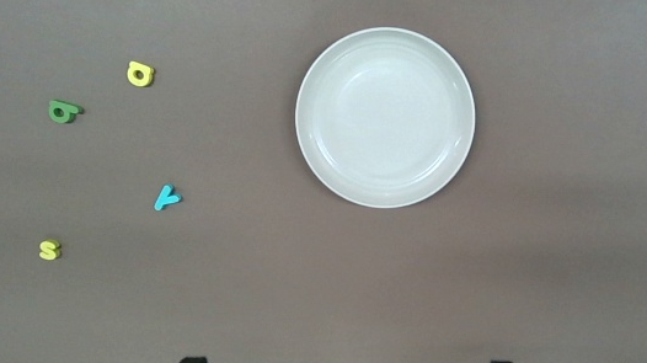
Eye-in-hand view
The true width of the beige plate is 7.8 inches.
In camera coordinates, the beige plate has a depth of 21.4 inches.
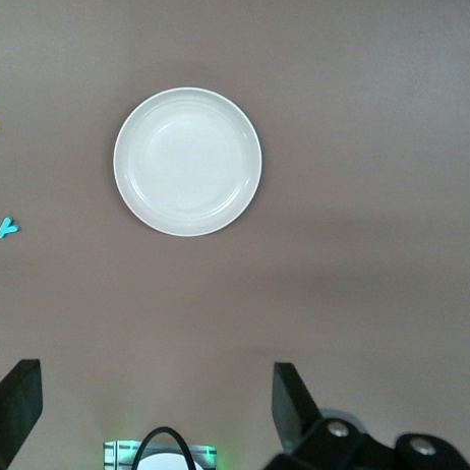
In camera coordinates, the beige plate has a depth of 21.4 inches.
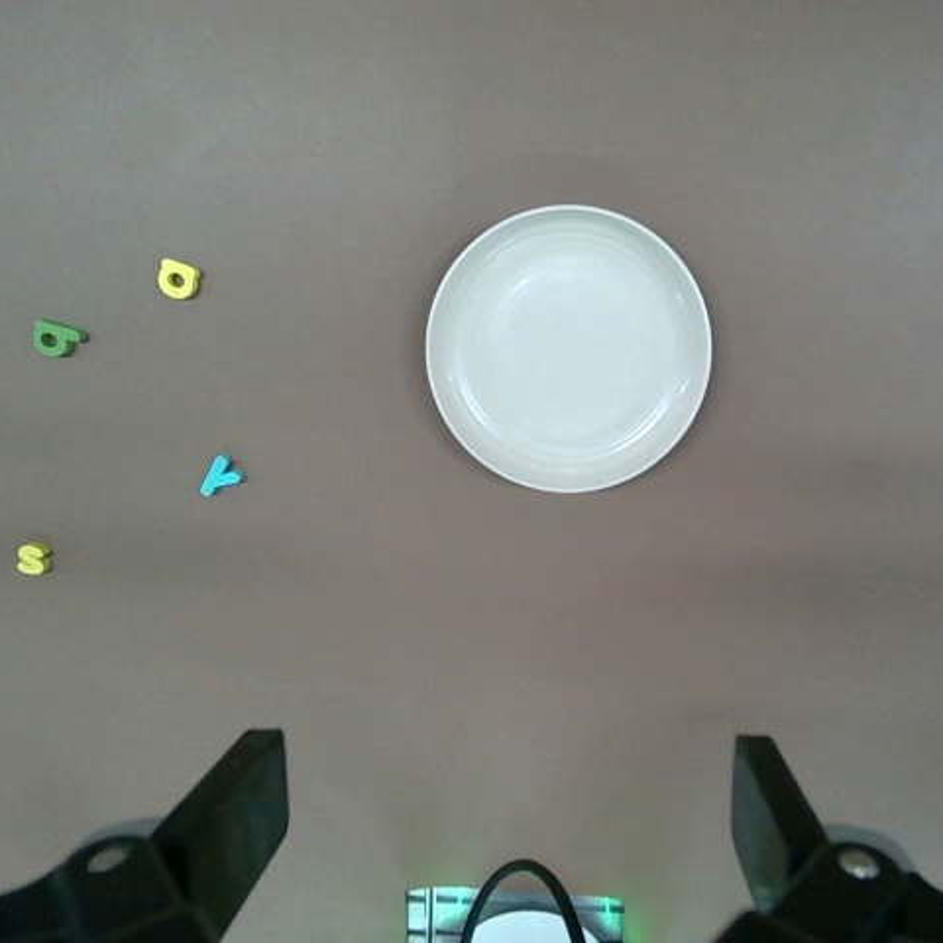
In camera coordinates, the beige plate has a depth of 21.4 inches.
